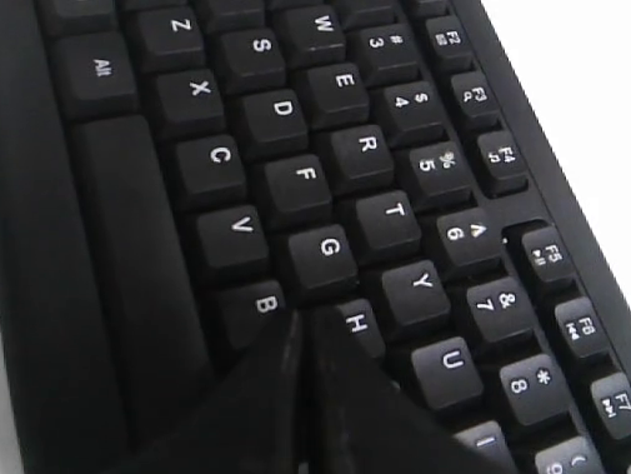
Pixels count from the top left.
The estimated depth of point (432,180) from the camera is 0.157 meters.
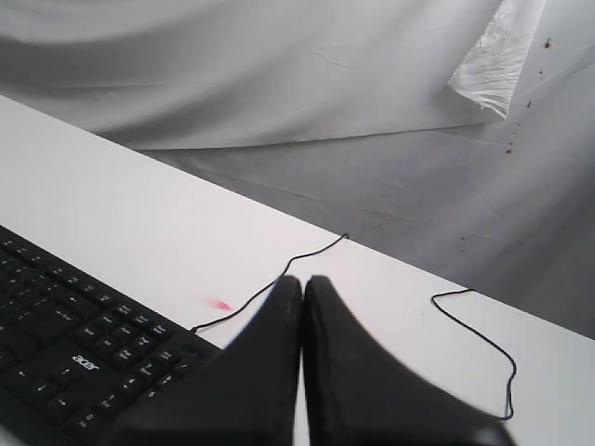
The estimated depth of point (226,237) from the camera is 0.619 meters.
